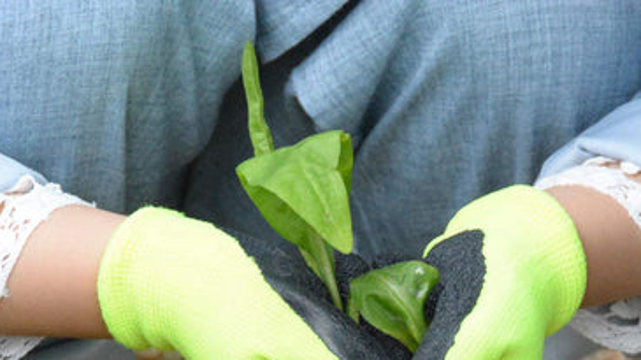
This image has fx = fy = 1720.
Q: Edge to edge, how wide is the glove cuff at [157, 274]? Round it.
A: about 6 centimeters
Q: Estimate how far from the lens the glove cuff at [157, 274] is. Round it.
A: about 74 centimeters
